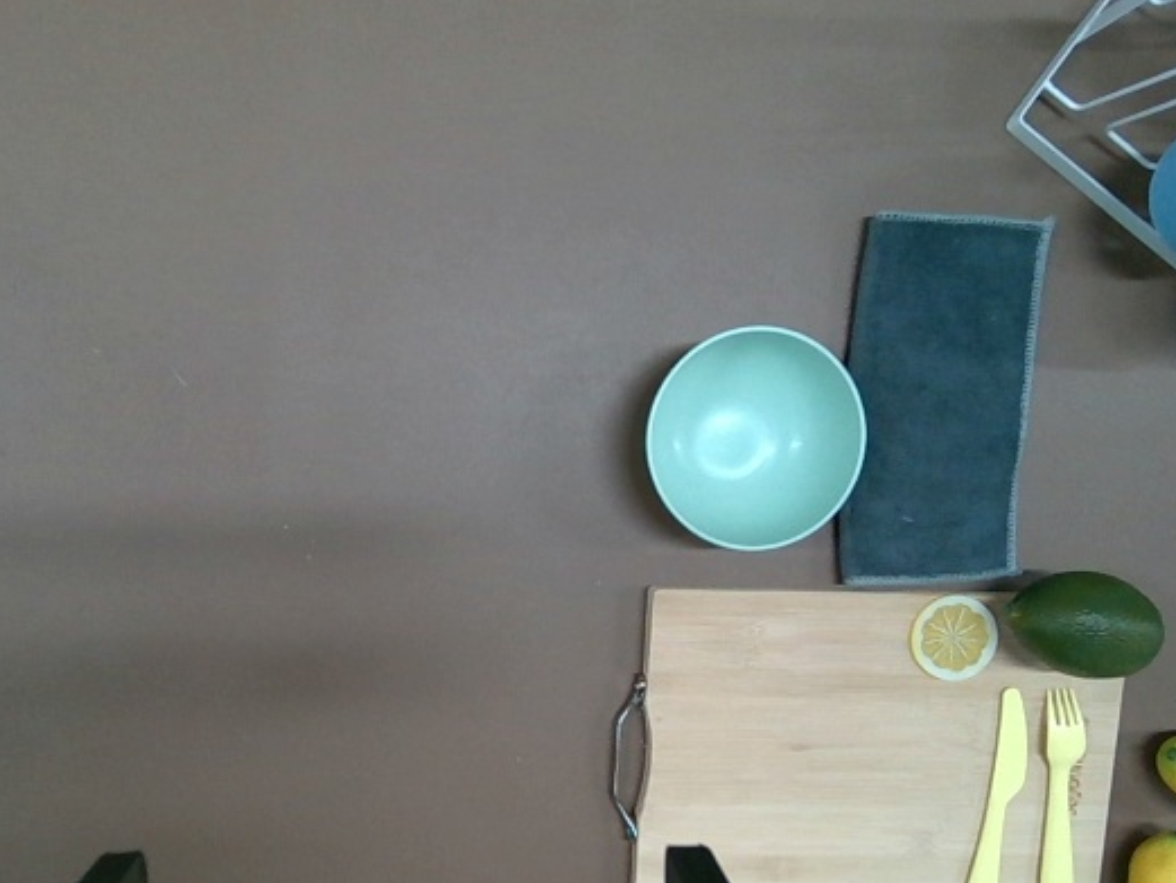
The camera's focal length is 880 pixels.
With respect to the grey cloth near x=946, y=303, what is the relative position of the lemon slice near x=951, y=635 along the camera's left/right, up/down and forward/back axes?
right: 1.2 cm; down: 21.7 cm; forward: 1.7 cm
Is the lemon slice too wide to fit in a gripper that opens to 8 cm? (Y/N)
N
